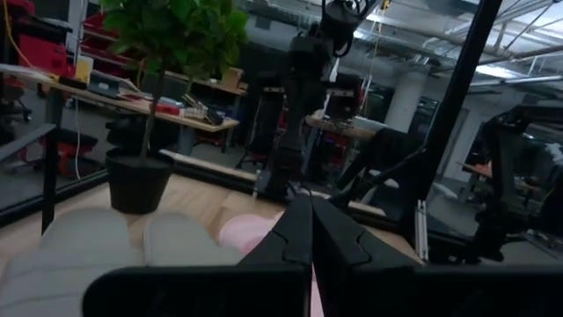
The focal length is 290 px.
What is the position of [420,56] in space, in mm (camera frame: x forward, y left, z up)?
(5241, -2533, 1943)

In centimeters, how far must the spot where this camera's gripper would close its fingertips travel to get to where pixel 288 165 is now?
63.8

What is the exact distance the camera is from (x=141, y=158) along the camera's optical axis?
530mm

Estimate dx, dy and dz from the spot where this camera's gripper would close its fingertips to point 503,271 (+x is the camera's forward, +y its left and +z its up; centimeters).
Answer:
(-7.4, -1.7, 0.5)

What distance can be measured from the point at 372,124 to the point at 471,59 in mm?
2391

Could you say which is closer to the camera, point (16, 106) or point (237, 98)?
point (16, 106)

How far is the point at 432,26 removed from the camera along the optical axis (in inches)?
192.13

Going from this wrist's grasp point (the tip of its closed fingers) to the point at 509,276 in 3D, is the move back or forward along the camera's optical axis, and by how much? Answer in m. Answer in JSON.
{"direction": "back", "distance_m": 0.075}

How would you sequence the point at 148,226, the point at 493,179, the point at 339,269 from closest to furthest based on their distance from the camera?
the point at 339,269 < the point at 148,226 < the point at 493,179

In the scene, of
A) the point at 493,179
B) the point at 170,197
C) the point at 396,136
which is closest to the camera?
the point at 170,197

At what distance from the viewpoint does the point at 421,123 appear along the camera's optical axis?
17.218 feet

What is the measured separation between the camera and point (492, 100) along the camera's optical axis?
16.635 feet

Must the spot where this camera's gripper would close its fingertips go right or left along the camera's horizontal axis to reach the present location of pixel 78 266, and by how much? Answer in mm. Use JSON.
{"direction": "left", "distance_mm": 161}

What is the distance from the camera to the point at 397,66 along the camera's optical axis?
523.7cm

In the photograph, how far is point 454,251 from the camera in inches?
31.05

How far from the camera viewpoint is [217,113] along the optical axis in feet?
8.43

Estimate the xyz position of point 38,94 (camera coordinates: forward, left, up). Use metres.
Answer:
(3.093, 2.693, 0.736)

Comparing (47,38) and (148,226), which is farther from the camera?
(47,38)

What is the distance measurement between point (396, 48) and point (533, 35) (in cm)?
214.7

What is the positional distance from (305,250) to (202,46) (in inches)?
17.16

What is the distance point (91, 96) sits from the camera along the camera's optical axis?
2.33 metres

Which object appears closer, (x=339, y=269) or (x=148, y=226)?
(x=339, y=269)

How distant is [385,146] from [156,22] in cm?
240.6

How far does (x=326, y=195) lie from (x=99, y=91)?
228.0cm

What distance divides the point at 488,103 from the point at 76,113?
643.9cm

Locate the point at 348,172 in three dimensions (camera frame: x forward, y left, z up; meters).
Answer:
(2.724, -0.625, -0.100)

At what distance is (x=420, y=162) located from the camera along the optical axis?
0.75 metres
